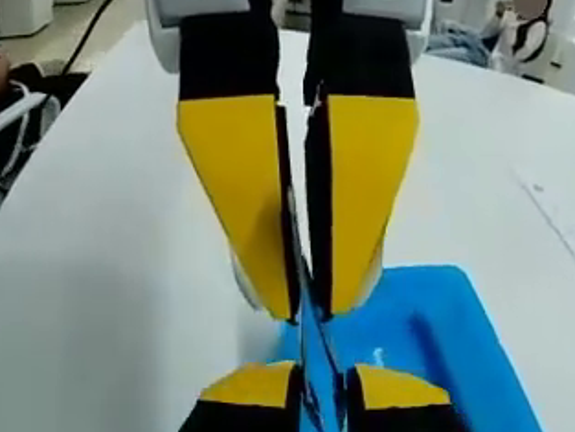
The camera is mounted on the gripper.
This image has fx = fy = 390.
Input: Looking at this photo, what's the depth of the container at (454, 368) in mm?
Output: 225 mm, roughly.
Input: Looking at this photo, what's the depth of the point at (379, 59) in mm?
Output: 79 mm, roughly.
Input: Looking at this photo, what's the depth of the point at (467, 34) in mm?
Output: 2081 mm, roughly.
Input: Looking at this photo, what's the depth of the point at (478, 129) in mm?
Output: 529 mm, roughly.
